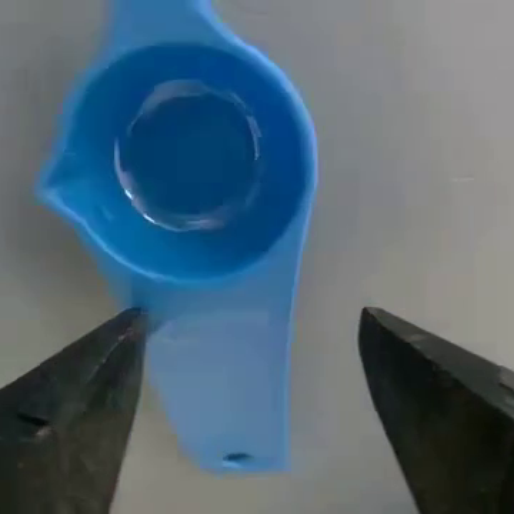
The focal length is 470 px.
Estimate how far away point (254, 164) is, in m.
0.11
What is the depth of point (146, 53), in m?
0.09
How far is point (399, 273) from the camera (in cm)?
13.8
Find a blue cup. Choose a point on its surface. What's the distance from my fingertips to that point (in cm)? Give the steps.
Where the fingertips would meet: at (268, 337), depth ≈ 10.9 cm
Blue cup: at (194, 157), depth ≈ 11.1 cm
Ahead = object depth - fingertip depth = 11.1 - 10.9 = 0.2 cm
Right of the fingertips ≈ -1.7 cm
Down from the fingertips ≈ -4.2 cm
Total distance = sqrt(ahead^2 + right^2 + down^2) = sqrt(0.2^2 + (-1.7)^2 + (-4.2)^2) = 4.5 cm
